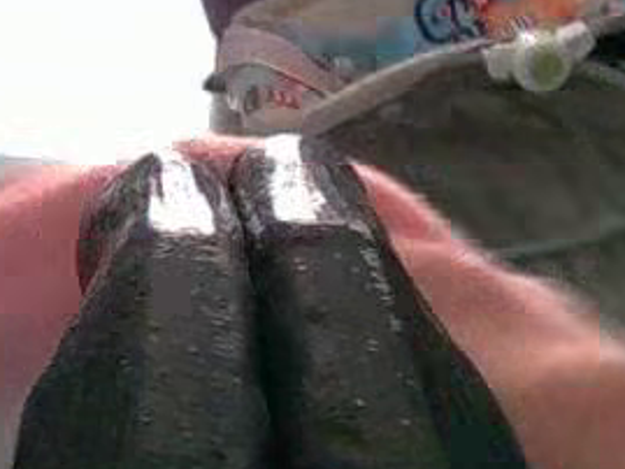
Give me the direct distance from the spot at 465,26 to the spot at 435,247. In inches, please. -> ~53.7 inches
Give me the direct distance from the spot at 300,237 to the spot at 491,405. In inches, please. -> ~0.7 inches
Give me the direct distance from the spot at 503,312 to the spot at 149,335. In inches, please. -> ~2.4 inches
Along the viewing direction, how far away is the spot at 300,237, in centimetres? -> ~7.4 centimetres
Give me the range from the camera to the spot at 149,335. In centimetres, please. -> ~6.2 centimetres
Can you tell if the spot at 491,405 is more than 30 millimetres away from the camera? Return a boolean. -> true
